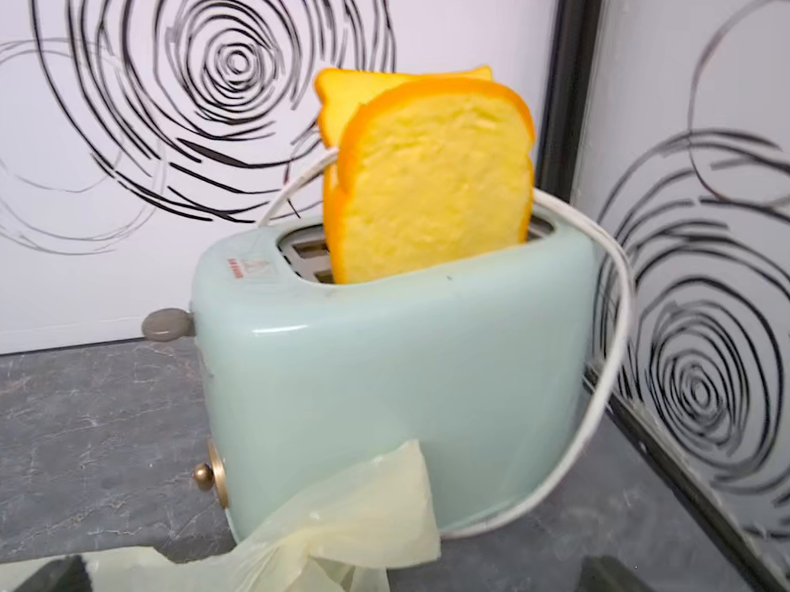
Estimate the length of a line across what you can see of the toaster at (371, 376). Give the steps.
Actual size ≈ 20.8 cm
Opposite edges: (204, 387), (583, 364)
Size in the image = √((583 - 204)² + (387 - 364)²) = 380 px
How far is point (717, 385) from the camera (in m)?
0.366
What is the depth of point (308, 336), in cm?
22.6
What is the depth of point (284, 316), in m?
0.228
